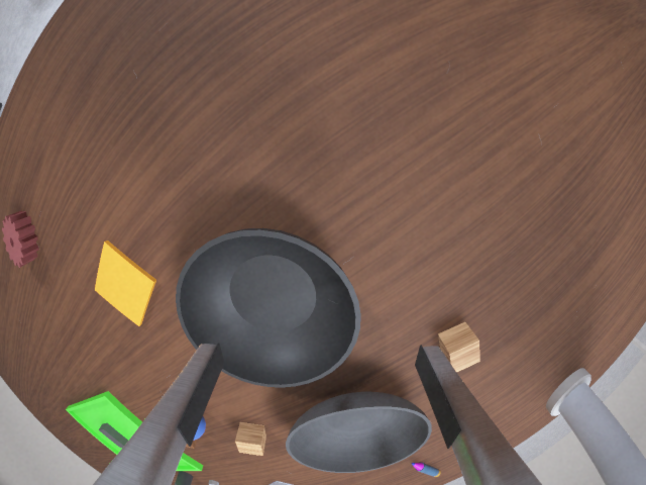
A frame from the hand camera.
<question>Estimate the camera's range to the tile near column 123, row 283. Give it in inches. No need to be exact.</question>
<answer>Approximately 7 inches.</answer>
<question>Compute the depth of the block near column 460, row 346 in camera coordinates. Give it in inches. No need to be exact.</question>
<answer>Approximately 7 inches.</answer>
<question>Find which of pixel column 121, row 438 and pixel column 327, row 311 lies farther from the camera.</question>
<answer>Pixel column 121, row 438.</answer>
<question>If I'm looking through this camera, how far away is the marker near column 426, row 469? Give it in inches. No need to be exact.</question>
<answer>Approximately 10 inches.</answer>
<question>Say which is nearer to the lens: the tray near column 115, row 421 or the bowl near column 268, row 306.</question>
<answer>The bowl.</answer>
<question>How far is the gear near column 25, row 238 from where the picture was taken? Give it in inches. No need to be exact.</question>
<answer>Approximately 6 inches.</answer>
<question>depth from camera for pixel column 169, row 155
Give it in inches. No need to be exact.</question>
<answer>Approximately 6 inches.</answer>
